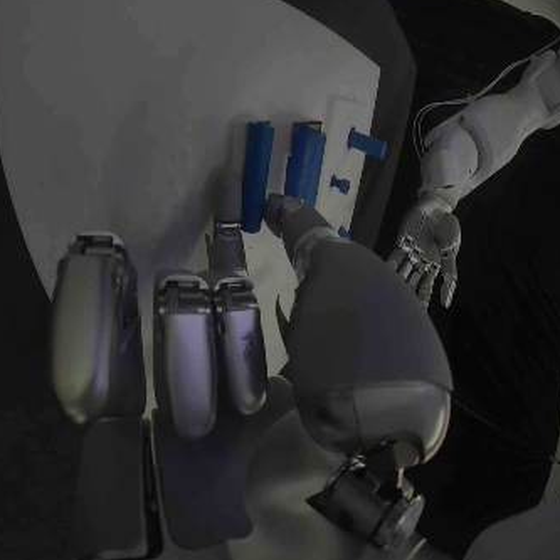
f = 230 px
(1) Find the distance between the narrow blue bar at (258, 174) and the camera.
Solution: 0.129 m.
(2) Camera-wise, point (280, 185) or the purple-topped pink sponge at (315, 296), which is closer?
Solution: No purple-topped pink sponge in view.
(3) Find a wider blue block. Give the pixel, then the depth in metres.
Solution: (303, 160), 0.145 m
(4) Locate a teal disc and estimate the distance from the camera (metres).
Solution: No teal disc in view.
